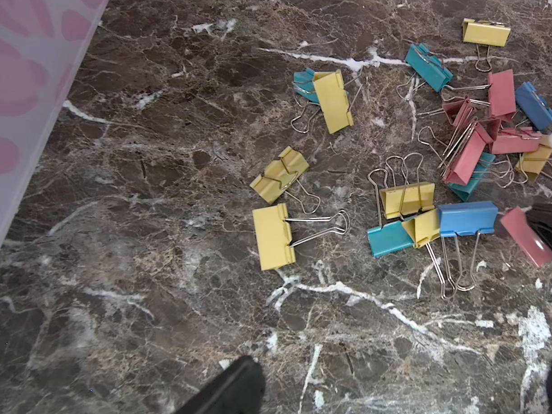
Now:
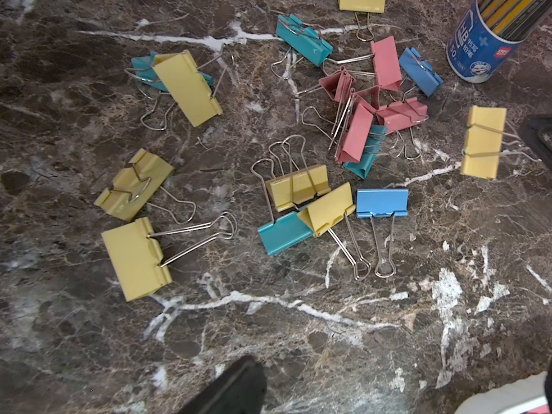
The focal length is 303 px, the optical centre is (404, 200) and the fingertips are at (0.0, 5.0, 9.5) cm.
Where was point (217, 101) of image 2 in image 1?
[351, 114]
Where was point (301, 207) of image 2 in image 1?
[406, 219]
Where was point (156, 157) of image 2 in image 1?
[300, 155]
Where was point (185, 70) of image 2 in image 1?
[335, 86]
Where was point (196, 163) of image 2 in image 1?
[326, 164]
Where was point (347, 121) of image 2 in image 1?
[462, 146]
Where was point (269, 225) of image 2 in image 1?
[377, 229]
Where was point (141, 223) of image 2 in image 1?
[281, 208]
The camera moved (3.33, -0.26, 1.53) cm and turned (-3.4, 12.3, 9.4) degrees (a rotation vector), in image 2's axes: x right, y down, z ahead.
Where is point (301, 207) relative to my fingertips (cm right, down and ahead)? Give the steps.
Same point in image 1: (406, 219)
Lens distortion: small
Corrected for the turn = (406, 219) rotated by (3.4, -12.3, -9.4) degrees = (342, 206)
Parallax in x = 342 - 301 = 41 px
Pixels from centre = 342 - 404 = -62 px
Depth = (focal length * move right - pixels from centre * move ahead) / parallax = (303 * 3.33 - (-62) * 1.53) / 41 = (1008.99 - (-94.86)) / 41 = 1103.85 / 41 = 26.9 cm
Right of the camera = (x - centre x) * depth / focal length = (301 - 404) * 26.9 / 303 = -9.1 cm
Down from the camera = (y - centre y) * depth / focal length = (207 - 200) * 26.9 / 303 = 0.6 cm
Offset = (right, down, depth) - fingertips = (-9.1, 0.6, 26.9) - (0.0, 5.0, 9.5) = (-9.1, -4.4, 17.4) cm
Between the fingers? no
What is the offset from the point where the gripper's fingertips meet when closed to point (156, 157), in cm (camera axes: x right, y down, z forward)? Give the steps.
Same point in image 1: (300, 155)
Lens distortion: small
Corrected for the turn = (300, 155) rotated by (3.4, -12.3, -9.4) degrees = (210, 156)
Parallax in x = 210 - 156 = 54 px
Pixels from centre = 210 - 404 = -194 px
Depth = (focal length * move right - pixels from centre * move ahead) / parallax = (303 * 3.33 - (-194) * 1.53) / 54 = (1008.99 - (-296.82)) / 54 = 1305.81 / 54 = 24.2 cm
Right of the camera ~ -19.8 cm
Down from the camera ~ -3.2 cm
Offset = (right, down, depth) - fingertips = (-19.8, -3.2, 24.2) - (0.0, 5.0, 9.5) = (-19.8, -8.2, 14.7) cm
Between the fingers? no
